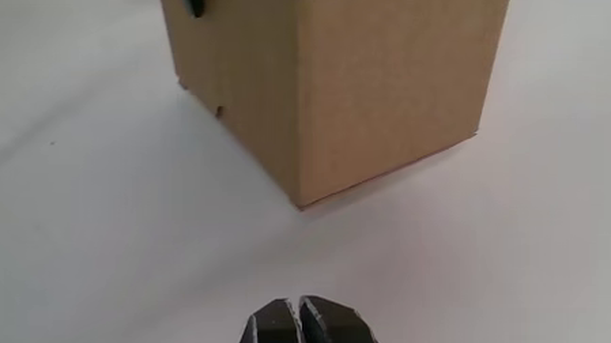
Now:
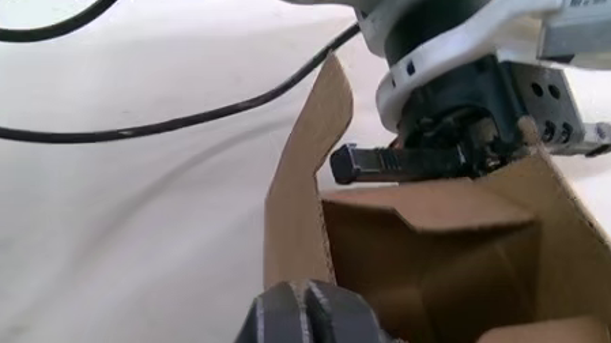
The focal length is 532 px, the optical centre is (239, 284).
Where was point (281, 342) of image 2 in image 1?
on the gripper
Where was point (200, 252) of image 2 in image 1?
[54, 59]
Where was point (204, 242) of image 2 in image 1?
[56, 50]
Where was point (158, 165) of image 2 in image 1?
out of view
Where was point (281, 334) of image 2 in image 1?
on the gripper
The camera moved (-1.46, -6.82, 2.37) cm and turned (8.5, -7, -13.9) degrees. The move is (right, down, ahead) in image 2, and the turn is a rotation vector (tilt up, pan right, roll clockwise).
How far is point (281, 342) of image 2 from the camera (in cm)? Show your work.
Same point in image 1: it moves with the camera, so can't triangulate
Depth ≈ 7.0 cm
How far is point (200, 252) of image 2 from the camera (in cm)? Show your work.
Same point in image 1: (54, 59)
Lens distortion: small
Corrected for the turn = (54, 59) rotated by (-8.5, 7, 13.9) degrees = (176, 125)
Disparity in y = 125 − 252 = -127 px
Pixels from centre = 125 − 284 = -159 px
Depth = (focal length × move down − pixels from centre × move ahead) / disparity = (532 × (-6.82) − (-159) × 2.37) / (-127) = (-3628.24 − (-376.83)) / (-127) = -3251.41 / (-127) = 25.6 cm
